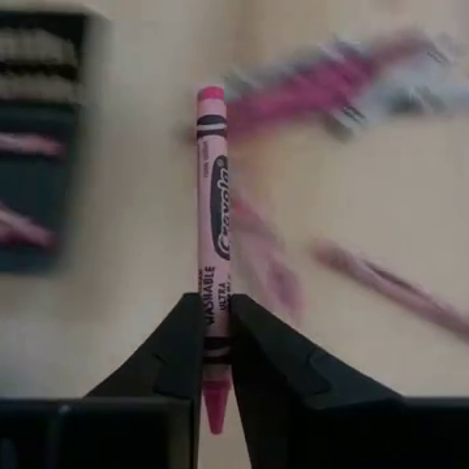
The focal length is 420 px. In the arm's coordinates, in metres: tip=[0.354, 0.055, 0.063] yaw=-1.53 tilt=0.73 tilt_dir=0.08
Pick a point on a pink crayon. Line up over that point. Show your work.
Pink crayon: pixel (213, 149)
Going straight down, the gripper lands at: (210, 345)
Error right in the picture ≈ -0.001 m
Error up in the picture ≈ 0.039 m
Picture right, in the arm's axes = (cos(yaw), sin(yaw)) = (cos(-1.53), sin(-1.53)) = (0.041, -0.999)
Picture up, in the arm's axes = (-sin(yaw), cos(yaw)) = (0.999, 0.041)
Move = error right × picture right + error up × picture up = -0.001 × (0.041, -0.999) + 0.039 × (0.999, 0.041) = (0.039, 0.003) m
Goal = tip + move = (0.354, 0.055) + (0.039, 0.003) = (0.393, 0.058) m
Length of the move = √(0.039² + 0.003²) = 0.039 m
Lined up before moving (within 0.02 m)? 0.039 ≥ 0.02, so no
